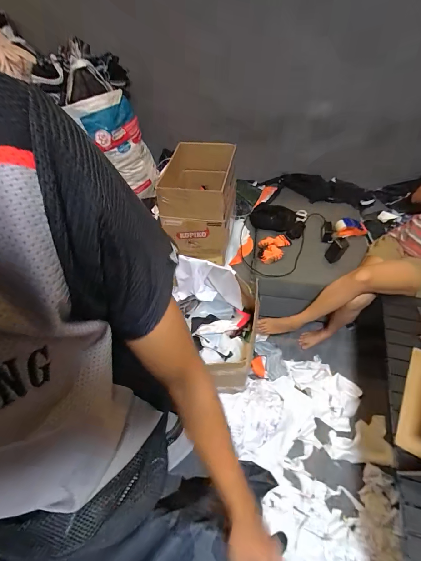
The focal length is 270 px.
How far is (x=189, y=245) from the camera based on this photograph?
1.164 m

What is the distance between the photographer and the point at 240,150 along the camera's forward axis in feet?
4.742

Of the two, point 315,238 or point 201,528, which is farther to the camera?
point 315,238

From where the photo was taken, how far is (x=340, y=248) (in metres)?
1.269

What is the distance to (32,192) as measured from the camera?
0.132 m

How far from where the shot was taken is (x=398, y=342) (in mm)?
1002

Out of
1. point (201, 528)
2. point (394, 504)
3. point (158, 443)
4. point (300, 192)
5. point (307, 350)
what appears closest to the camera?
point (158, 443)

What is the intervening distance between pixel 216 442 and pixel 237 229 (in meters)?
1.184

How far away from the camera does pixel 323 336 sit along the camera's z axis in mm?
1407

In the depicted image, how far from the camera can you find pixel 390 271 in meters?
1.057

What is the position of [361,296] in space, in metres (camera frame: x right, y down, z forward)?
(0.620, 0.064, 1.114)

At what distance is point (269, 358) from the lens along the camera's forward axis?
4.566 ft

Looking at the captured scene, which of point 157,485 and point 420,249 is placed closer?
point 157,485

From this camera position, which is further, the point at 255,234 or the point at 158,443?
the point at 255,234

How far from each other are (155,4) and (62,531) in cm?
102.0

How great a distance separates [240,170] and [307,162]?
36.4 centimetres

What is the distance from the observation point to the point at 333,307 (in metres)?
1.156

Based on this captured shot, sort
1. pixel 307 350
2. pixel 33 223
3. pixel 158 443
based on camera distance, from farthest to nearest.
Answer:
pixel 307 350 → pixel 158 443 → pixel 33 223

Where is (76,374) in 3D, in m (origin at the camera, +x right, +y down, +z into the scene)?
(-0.104, 0.073, 0.210)

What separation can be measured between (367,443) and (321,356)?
1.384ft

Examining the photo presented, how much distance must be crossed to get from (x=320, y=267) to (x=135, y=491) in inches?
48.06

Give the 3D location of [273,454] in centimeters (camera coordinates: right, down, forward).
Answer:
(27.2, 75.3, 117.3)

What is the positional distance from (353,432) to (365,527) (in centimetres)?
31.7
